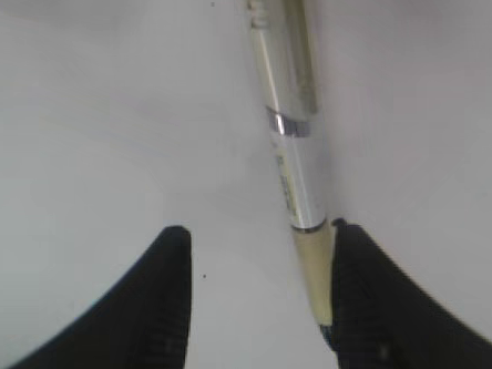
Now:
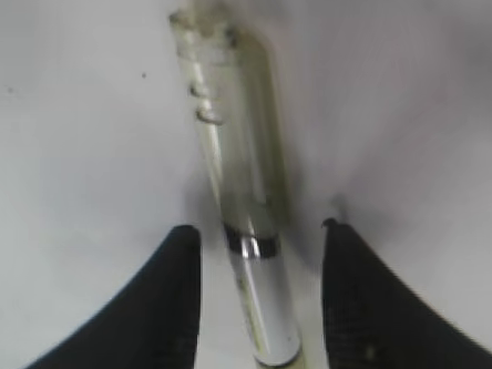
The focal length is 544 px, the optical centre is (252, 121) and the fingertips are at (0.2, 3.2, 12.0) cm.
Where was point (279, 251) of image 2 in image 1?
[309, 135]
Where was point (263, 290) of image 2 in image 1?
[297, 163]
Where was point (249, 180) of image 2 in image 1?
[287, 74]
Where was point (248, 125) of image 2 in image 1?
[286, 31]
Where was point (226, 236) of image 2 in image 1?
[268, 118]
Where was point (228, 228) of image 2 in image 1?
[270, 111]
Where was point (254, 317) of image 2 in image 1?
[291, 187]
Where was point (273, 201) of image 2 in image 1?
[304, 94]
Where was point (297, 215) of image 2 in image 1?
[321, 110]
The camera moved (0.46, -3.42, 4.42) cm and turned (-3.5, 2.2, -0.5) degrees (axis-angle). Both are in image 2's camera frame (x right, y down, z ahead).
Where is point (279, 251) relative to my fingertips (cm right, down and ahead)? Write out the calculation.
In image 1: (309, 135)
Lens distortion: small
With the camera's turn undone = (309, 135) rotated by (3.5, -2.2, 0.5) degrees = (288, 102)
Parallax in y = 102 - 251 = -149 px
Pixels from centre = 102 - 121 = -19 px
Depth = (focal length * move down - pixels from centre * move ahead) / parallax = (544 * (-3.42) - (-19) * 4.42) / (-149) = (-1860.48 - (-83.98)) / (-149) = -1776.5 / (-149) = 11.9 cm
Right of the camera = (x - centre x) * depth / focal length = (279 - 252) * 11.9 / 544 = 0.6 cm
Down from the camera = (y - centre y) * depth / focal length = (251 - 121) * 11.9 / 544 = 2.8 cm
Offset = (right, down, depth) - fingertips = (0.6, 2.8, 11.9) - (0.2, 3.2, 12.0) = (0.4, -0.4, -0.1) cm
If I closed now, would that point be between the fingertips? yes
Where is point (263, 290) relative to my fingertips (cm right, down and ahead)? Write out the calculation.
In image 1: (297, 163)
Lens distortion: small
With the camera's turn undone = (297, 163) rotated by (3.5, -2.2, 0.5) degrees = (276, 130)
Parallax in y = 130 - 290 = -160 px
Pixels from centre = 130 - 121 = 9 px
Depth = (focal length * move down - pixels from centre * move ahead) / parallax = (544 * (-3.42) - 9 * 4.42) / (-160) = (-1860.48 - 39.78) / (-160) = -1900.26 / (-160) = 11.9 cm
Right of the camera = (x - centre x) * depth / focal length = (263 - 252) * 11.9 / 544 = 0.2 cm
Down from the camera = (y - centre y) * depth / focal length = (290 - 121) * 11.9 / 544 = 3.7 cm
Offset = (right, down, depth) - fingertips = (0.2, 3.7, 11.9) - (0.2, 3.2, 12.0) = (0.0, 0.5, -0.1) cm
If I closed now, would that point be between the fingertips? yes
